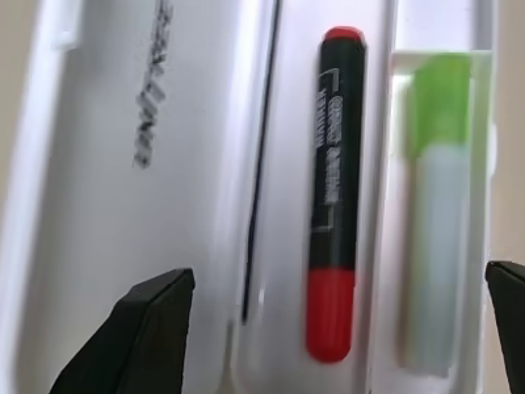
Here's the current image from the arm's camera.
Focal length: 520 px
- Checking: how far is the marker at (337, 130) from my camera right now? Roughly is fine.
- About 19 centimeters
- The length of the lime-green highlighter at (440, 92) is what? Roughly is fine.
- About 11 centimeters
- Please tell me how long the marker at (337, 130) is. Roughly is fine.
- About 13 centimeters
